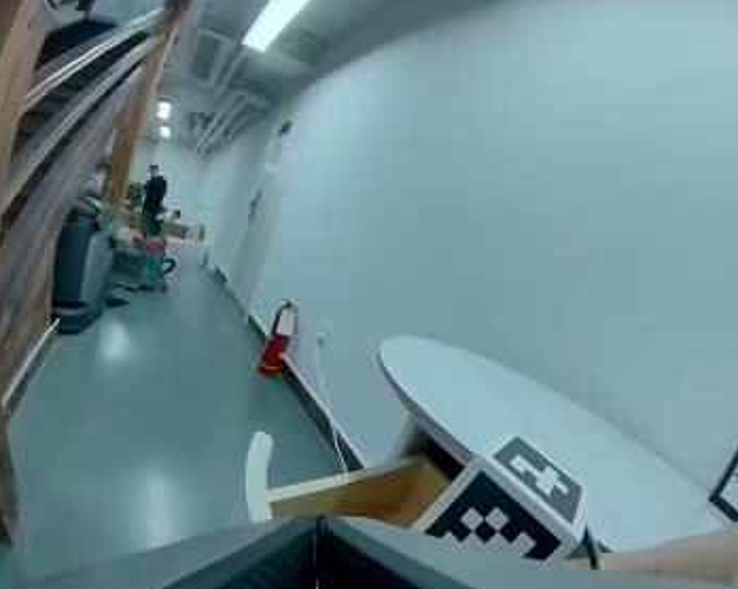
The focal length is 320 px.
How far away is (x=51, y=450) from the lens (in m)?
0.677

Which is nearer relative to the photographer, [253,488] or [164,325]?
[253,488]

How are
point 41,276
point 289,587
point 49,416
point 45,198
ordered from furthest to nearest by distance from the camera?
point 41,276 → point 49,416 → point 45,198 → point 289,587

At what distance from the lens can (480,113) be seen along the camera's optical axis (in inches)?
47.94

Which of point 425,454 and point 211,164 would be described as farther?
point 211,164

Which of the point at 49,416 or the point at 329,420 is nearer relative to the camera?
the point at 49,416

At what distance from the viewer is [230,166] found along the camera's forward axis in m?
4.759

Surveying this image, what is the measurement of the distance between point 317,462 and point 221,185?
4802mm

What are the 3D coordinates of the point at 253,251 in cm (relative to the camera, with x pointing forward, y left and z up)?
(304.6, 111.5, 45.2)

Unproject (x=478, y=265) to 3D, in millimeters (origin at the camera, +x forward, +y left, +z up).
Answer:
(1079, -361, 100)

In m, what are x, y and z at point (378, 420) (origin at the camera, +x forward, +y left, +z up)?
(1.238, -0.048, -0.507)

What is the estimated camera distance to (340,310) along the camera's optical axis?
164.7cm

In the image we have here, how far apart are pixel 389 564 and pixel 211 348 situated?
2.196 metres

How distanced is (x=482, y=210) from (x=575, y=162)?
33.5cm

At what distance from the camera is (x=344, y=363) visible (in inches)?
59.20

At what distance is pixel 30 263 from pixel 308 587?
1.443m

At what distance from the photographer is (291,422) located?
4.943 ft

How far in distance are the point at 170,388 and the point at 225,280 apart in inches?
105.83

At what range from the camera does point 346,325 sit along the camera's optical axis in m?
1.570

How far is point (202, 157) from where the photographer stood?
4829 millimetres

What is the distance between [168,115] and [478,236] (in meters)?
5.080

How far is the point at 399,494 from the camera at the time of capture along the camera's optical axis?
1.401 feet

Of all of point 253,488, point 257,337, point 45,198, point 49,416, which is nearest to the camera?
point 253,488
